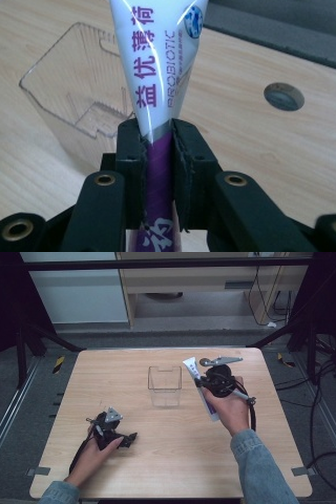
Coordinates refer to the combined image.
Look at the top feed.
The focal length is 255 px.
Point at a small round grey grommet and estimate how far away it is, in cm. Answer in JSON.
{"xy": [284, 94], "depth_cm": 33.7}
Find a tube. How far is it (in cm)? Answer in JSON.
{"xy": [157, 48], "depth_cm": 9.1}
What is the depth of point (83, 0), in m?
0.496
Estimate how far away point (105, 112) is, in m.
0.333
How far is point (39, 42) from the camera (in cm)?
42.7
